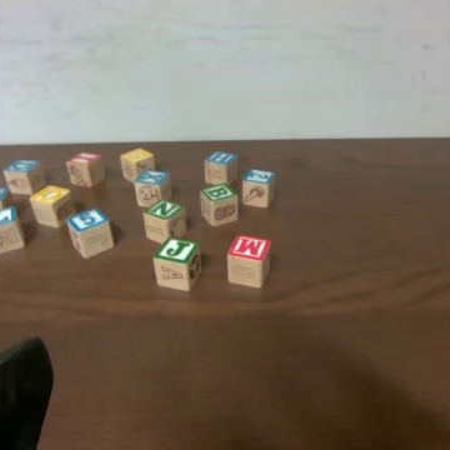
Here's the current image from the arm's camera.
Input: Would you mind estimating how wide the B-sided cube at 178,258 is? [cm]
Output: 4.0 centimetres.
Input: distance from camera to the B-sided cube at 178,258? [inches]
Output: 12.9 inches.
